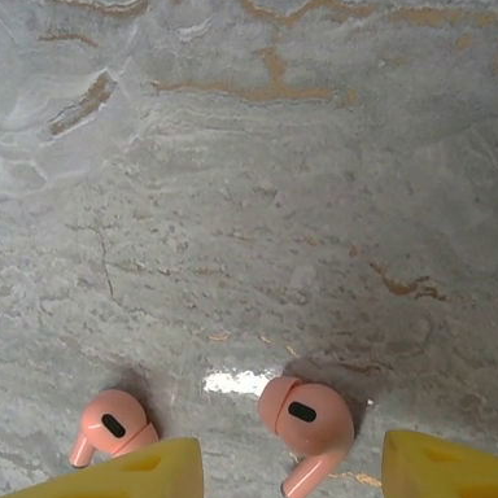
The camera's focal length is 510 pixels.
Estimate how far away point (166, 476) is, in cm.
7.4
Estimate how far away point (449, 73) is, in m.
0.09
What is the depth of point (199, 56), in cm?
11.0
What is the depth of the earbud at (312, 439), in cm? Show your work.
Physical span ≈ 2.4 cm
Edge pixels: (294, 378), (323, 477)
Span in the image = √((323 - 294)² + (477 - 378)²) = 103 px
Distance from the camera = focal length × physical span / span in the image = 510 × 2.4 / 103 = 11.9 cm
